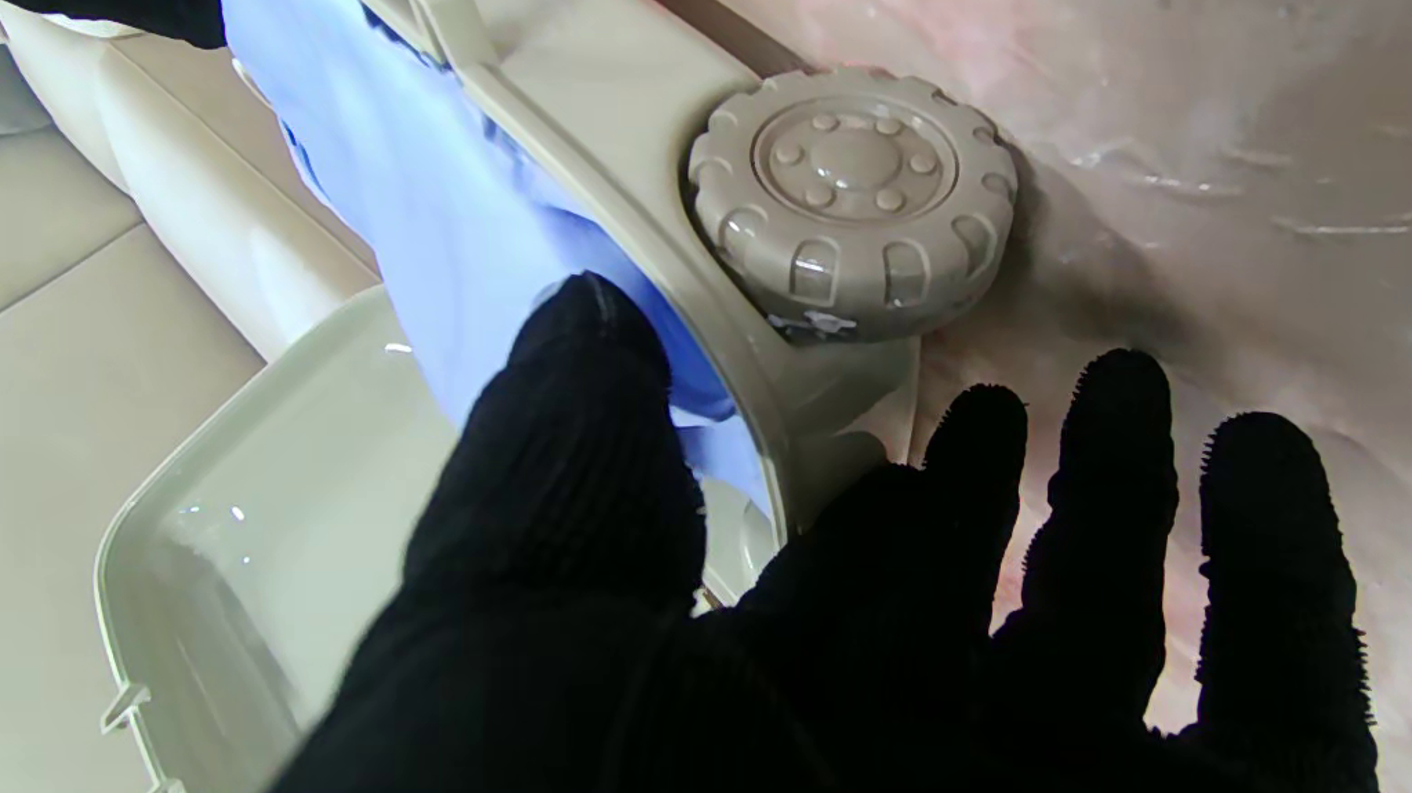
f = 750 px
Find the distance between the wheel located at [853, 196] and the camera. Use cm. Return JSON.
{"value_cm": 11.3}
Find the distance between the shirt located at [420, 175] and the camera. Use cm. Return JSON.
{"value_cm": 15.1}
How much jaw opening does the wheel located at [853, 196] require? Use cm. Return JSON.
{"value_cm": 5.1}
